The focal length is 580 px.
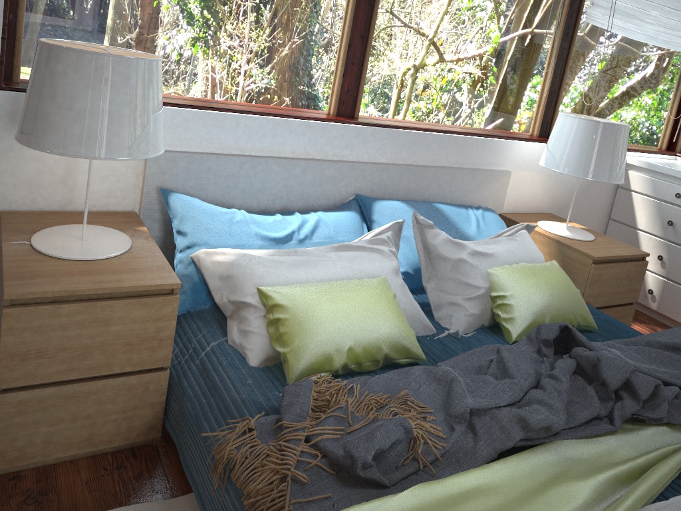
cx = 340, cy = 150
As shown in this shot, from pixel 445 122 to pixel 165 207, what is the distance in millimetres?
1488

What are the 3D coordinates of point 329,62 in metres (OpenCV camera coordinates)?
(-0.05, -0.39, 2.55)

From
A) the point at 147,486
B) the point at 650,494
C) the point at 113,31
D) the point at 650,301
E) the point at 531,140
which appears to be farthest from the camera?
the point at 650,301

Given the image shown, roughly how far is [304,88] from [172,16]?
0.63 metres

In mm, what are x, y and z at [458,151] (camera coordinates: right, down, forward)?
(586, 6, 2879)

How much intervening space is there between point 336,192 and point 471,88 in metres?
0.99

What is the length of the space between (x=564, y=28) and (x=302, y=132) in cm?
175

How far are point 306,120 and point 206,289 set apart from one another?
0.83 meters

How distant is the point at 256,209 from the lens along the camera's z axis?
2343 millimetres

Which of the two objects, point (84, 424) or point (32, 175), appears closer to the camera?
point (84, 424)

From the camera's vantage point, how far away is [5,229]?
1752mm

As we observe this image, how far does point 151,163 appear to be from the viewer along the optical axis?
2083mm

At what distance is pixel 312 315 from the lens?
167 cm

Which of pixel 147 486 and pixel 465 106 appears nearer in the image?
pixel 147 486

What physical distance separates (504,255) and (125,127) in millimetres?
1524

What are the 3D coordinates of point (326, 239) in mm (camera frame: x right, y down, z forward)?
(-52, 338, 2204)

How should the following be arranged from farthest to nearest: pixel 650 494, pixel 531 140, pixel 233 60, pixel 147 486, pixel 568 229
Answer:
pixel 531 140
pixel 568 229
pixel 233 60
pixel 147 486
pixel 650 494

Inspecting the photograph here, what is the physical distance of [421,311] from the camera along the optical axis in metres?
2.06

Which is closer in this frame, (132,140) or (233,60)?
(132,140)

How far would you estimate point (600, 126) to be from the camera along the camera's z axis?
2.70 meters

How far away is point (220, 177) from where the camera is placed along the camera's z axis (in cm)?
223

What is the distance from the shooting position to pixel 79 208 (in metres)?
2.03

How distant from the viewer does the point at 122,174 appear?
2079mm
